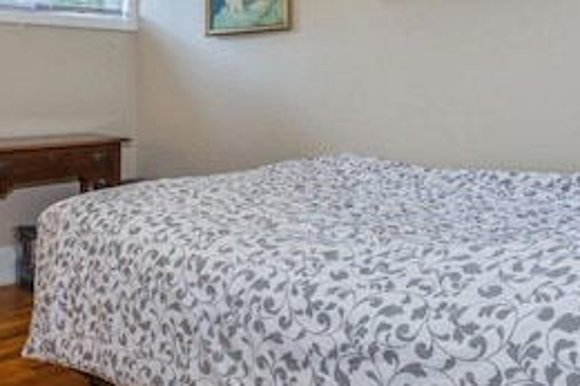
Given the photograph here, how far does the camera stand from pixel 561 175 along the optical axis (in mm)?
2347

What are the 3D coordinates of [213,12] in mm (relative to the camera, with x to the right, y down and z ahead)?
(-405, -949, 3515)

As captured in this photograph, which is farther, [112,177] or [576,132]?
[112,177]

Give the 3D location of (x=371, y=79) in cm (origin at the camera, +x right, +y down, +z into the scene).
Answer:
(33, -49, 299)

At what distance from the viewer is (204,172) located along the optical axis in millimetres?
3681

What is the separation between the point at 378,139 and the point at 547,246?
1594 millimetres

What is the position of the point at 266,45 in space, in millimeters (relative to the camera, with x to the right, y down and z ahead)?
(-121, -722, 3334)

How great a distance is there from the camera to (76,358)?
2003mm

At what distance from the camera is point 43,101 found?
11.6ft

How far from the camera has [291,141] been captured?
10.8ft

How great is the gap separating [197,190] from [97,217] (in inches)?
14.7

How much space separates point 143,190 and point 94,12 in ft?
6.32

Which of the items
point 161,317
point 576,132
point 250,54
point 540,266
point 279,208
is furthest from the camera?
point 250,54

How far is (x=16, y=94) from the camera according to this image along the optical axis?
3404 millimetres

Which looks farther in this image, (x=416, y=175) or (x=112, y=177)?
(x=112, y=177)

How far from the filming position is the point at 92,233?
198cm

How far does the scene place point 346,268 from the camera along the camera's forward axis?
152 centimetres

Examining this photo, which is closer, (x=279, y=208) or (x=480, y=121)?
(x=279, y=208)

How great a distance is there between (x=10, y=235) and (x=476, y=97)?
2.40 meters

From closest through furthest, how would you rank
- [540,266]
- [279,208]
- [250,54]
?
[540,266] < [279,208] < [250,54]

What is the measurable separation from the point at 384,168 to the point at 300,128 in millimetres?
669

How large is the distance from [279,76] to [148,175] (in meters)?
1.15

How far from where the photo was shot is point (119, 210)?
201 centimetres
